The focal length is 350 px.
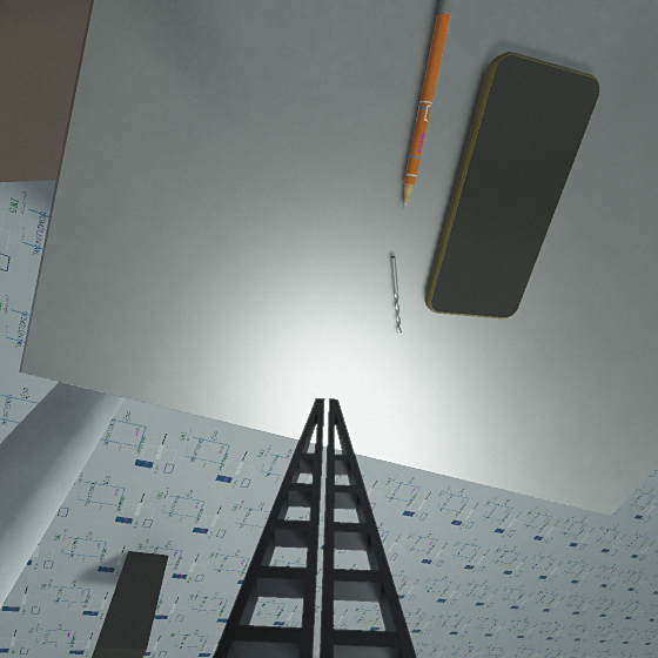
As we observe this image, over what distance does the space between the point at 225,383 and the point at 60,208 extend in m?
0.142

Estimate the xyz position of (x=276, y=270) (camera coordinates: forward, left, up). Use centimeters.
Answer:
(22.8, 3.4, 3.8)

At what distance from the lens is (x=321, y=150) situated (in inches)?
8.05

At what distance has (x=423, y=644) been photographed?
2157mm

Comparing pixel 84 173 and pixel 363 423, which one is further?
pixel 363 423

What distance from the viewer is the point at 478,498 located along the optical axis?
1677 mm

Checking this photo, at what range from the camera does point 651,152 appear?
242 millimetres

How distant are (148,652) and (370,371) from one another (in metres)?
2.277

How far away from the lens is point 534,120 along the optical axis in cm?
21.1

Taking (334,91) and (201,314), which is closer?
(334,91)

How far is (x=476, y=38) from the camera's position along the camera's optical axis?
0.196 m

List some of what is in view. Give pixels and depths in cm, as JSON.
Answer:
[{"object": "pen", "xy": [427, 94], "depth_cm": 19.7}, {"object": "phone", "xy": [509, 183], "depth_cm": 22.5}]

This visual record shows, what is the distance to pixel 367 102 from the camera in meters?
0.199

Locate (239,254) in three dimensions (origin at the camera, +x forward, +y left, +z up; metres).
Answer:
(0.220, 0.056, 0.047)

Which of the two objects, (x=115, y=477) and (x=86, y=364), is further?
(x=115, y=477)

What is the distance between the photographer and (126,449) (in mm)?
1212

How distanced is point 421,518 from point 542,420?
5.163 feet

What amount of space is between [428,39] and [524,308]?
19.3 cm
